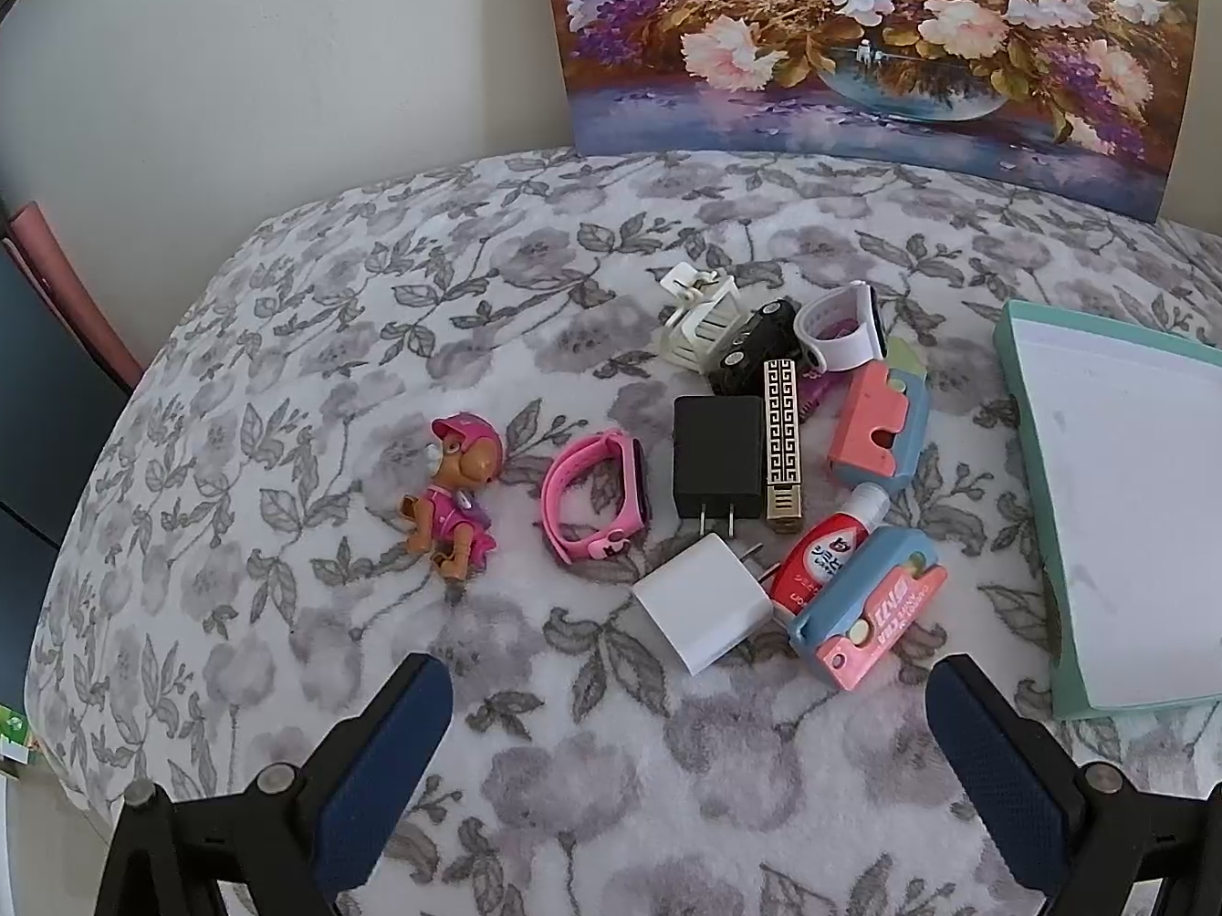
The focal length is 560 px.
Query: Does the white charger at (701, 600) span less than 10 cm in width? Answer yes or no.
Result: yes
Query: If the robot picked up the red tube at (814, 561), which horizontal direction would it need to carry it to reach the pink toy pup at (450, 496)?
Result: left
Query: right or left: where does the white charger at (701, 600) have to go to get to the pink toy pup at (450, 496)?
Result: left
